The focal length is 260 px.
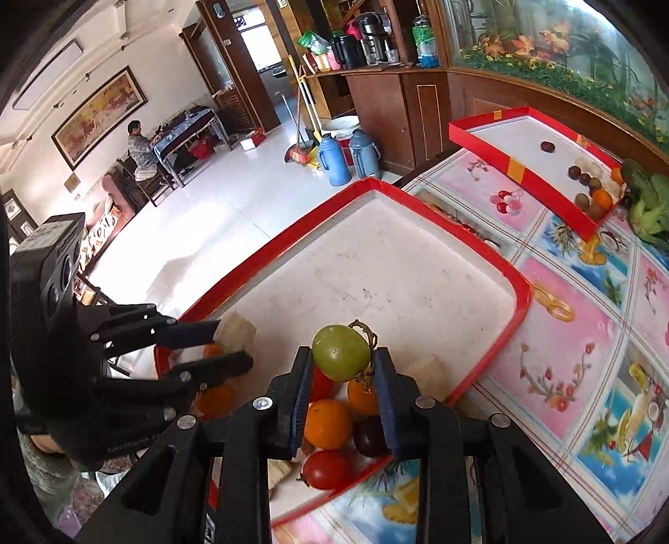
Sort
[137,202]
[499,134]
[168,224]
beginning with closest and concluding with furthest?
[499,134] < [168,224] < [137,202]

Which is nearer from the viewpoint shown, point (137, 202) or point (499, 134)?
point (499, 134)

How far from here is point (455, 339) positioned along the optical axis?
0.182 metres

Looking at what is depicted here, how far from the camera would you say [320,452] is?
143 mm

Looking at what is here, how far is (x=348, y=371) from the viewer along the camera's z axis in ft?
0.348

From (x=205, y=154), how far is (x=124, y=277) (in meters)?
2.239

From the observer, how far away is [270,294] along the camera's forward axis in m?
0.242

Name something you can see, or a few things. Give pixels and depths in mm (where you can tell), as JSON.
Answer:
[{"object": "desk", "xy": [586, 334]}, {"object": "green fruit", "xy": [341, 352], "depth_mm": 106}]

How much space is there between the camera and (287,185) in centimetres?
188.7

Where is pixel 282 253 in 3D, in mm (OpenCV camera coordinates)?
(-59, -34, 249)

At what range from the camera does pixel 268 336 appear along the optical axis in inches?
8.62

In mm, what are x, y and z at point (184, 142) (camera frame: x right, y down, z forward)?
(-1996, -1849, 2431)

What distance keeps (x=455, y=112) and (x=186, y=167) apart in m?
3.587

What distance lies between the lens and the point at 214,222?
190.2cm

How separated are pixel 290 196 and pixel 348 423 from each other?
1833mm

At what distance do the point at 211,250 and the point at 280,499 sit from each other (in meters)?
1.840

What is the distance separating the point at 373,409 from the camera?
0.487ft

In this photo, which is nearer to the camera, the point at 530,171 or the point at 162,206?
the point at 530,171
